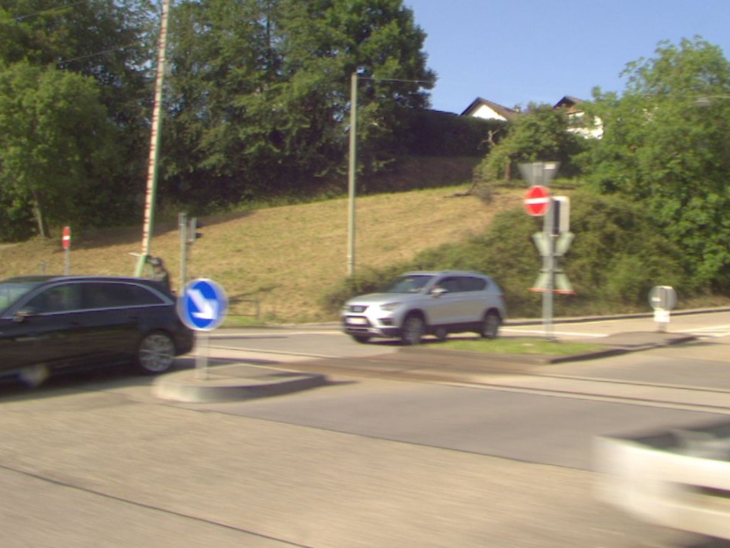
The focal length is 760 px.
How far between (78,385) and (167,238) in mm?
28267

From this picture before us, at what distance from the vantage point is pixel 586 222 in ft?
118

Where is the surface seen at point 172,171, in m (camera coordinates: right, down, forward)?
(-11.09, -5.76, 44.93)

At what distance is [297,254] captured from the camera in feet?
108

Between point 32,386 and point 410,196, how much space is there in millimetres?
32199

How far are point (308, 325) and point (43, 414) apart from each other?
1563 centimetres

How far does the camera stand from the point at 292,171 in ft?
157

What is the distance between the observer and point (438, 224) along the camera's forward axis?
114 feet

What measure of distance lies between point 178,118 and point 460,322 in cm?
3394

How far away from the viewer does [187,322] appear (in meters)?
9.63

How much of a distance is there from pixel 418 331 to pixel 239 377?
7.16 m

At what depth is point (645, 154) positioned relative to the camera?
4070 cm

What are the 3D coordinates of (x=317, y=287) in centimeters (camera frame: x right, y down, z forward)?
(-179, 50, 2937)

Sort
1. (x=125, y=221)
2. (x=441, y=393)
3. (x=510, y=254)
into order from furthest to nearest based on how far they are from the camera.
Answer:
(x=125, y=221) > (x=510, y=254) > (x=441, y=393)

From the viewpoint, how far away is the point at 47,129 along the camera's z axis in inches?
1477

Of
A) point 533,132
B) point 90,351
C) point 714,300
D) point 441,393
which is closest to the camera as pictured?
point 441,393

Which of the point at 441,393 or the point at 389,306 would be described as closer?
the point at 441,393

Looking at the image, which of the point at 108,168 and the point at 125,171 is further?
the point at 125,171

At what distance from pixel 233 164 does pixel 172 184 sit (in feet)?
16.9

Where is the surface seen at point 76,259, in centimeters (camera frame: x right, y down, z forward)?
(-1316, -66, 3589)

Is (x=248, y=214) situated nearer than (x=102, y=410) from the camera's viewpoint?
No

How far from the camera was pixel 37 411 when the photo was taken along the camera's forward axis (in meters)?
8.40

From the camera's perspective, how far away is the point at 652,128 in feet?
131
